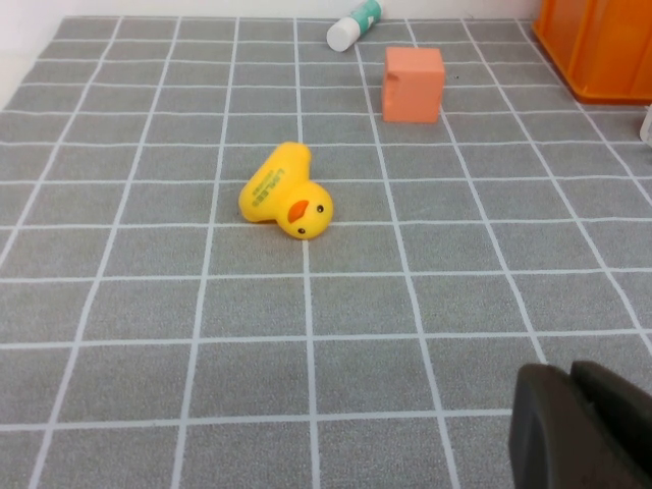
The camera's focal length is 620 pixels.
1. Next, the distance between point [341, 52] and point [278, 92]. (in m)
I'd say 0.083 m.
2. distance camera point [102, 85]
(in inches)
The depth is 17.4 in.
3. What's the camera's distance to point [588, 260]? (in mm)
I'd say 312 mm.
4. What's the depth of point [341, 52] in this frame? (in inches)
I'd estimate 19.4 in.
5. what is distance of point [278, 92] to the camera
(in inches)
The camera is 17.3 in from point [278, 92].
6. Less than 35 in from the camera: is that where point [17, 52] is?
yes
